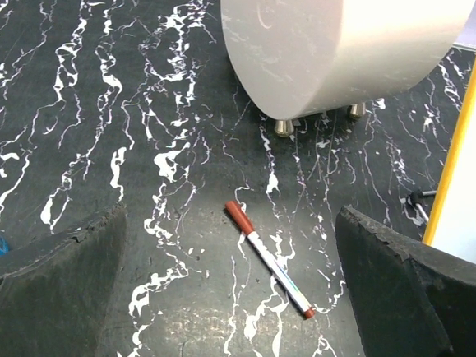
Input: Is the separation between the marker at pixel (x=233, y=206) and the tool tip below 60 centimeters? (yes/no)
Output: yes
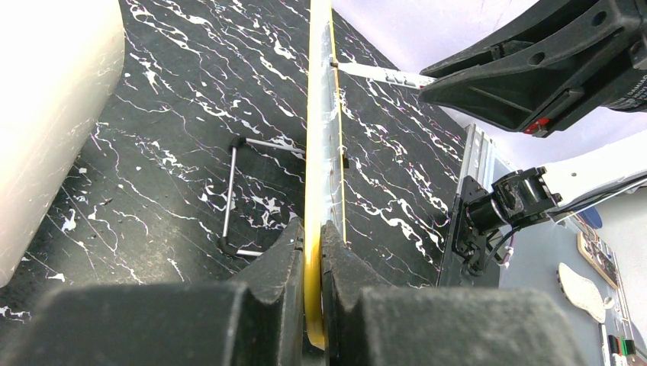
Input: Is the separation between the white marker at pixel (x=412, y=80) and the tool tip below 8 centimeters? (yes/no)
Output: no
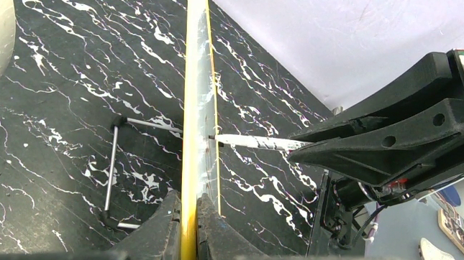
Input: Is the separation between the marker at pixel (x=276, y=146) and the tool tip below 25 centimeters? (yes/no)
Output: yes
